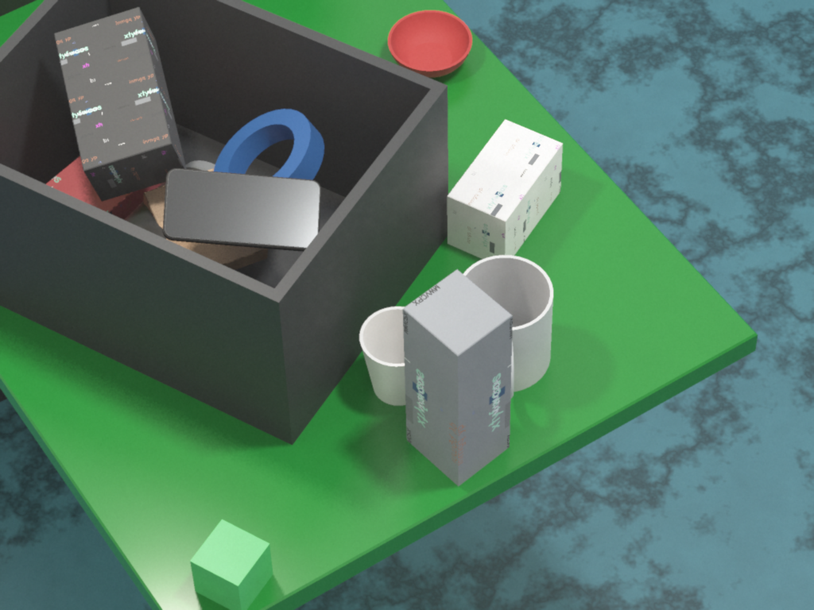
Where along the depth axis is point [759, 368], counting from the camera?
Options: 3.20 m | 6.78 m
3.20 m

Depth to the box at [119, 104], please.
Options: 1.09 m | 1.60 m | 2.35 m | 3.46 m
2.35 m

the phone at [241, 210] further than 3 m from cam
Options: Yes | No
No

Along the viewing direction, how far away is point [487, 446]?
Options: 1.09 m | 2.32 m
2.32 m

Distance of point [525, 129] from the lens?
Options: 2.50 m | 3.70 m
2.50 m

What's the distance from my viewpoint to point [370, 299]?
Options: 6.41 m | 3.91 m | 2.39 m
2.39 m

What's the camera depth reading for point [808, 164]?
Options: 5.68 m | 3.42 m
3.42 m

